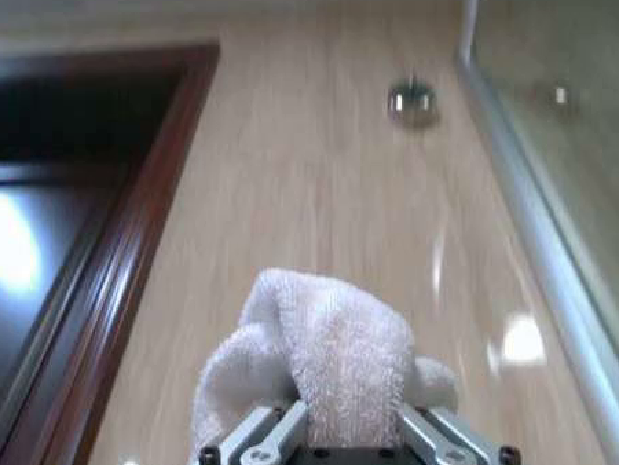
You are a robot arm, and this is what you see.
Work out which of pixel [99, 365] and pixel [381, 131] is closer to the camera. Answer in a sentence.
Pixel [99, 365] is nearer the lens.

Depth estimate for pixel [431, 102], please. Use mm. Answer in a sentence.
I'd say 833 millimetres.

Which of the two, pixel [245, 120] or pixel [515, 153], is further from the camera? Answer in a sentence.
It would be pixel [245, 120].

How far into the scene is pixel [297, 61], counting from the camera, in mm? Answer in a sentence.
I'd estimate 1019 millimetres.

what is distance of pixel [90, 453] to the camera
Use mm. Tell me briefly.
Close to 452 millimetres.

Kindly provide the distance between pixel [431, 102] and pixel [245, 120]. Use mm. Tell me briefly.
Estimated: 352 millimetres.

